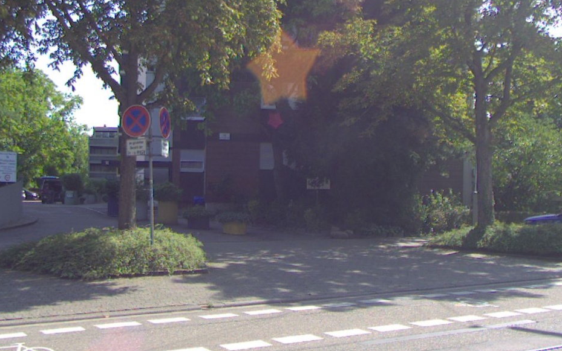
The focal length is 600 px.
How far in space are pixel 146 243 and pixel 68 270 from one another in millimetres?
1579

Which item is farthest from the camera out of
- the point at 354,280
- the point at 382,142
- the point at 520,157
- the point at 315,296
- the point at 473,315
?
the point at 520,157

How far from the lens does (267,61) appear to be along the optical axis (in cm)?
1196

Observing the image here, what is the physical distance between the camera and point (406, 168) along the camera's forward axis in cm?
2152

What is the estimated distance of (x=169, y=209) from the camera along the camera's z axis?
25.3 m

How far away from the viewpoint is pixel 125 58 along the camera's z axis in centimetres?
1207

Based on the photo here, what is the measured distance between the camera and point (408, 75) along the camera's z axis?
17.9 meters

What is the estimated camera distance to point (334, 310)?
323 inches

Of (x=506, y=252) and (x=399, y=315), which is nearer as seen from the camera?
(x=399, y=315)

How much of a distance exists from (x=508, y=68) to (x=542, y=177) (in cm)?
888

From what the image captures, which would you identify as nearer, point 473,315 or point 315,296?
point 473,315

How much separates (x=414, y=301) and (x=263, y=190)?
19527mm

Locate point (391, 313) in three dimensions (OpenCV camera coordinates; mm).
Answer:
(1429, 1749, 7910)

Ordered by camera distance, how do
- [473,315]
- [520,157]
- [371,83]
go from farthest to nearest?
[520,157], [371,83], [473,315]

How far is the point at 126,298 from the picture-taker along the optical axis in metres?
8.52

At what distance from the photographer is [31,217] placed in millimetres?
24521

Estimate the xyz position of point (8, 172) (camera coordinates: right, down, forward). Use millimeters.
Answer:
(-11225, -125, 23620)

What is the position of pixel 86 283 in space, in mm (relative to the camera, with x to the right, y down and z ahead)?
(-3156, 1683, 9343)

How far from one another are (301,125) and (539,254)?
8.52 meters

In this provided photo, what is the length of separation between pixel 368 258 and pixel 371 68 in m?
6.65

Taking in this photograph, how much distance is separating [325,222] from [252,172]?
7103 millimetres

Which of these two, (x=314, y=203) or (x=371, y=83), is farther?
(x=314, y=203)

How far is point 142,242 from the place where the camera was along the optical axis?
1106 cm
